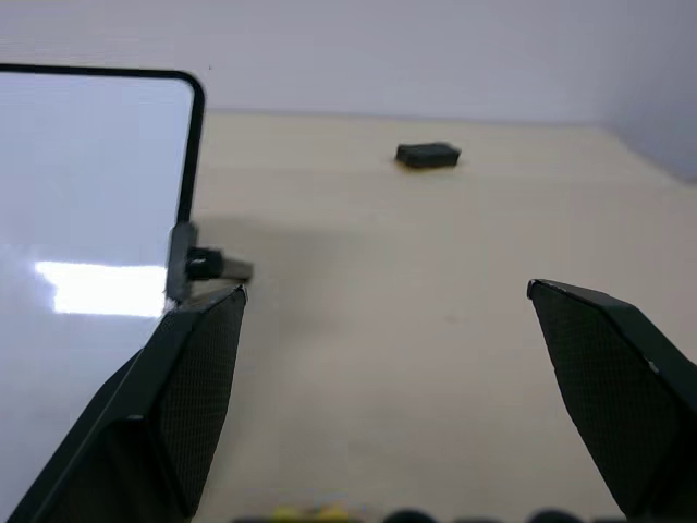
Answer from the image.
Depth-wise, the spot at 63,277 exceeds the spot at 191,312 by 9.9 cm.
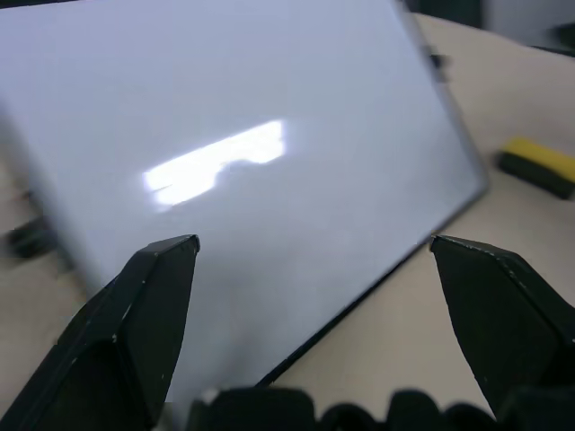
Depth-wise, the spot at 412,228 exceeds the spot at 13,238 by 11.0 cm.
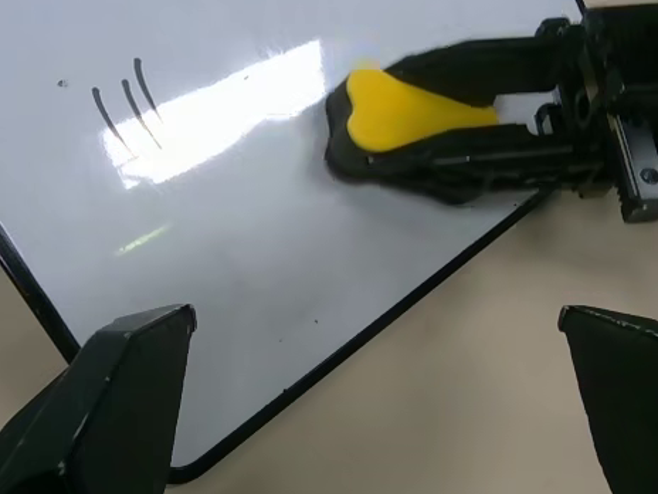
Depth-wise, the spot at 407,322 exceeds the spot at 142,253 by 4.0 cm.
